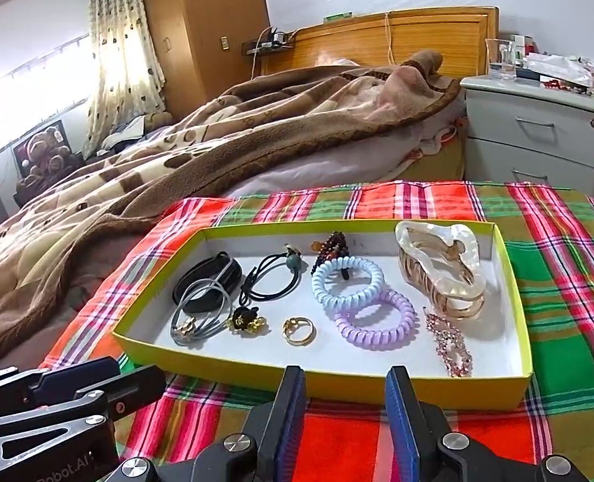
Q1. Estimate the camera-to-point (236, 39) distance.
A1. 183.0 cm

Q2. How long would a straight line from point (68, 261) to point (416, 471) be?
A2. 55.5 cm

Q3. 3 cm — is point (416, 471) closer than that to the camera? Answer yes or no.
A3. no

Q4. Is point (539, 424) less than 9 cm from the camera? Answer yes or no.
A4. no

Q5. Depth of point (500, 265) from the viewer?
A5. 21.6 cm

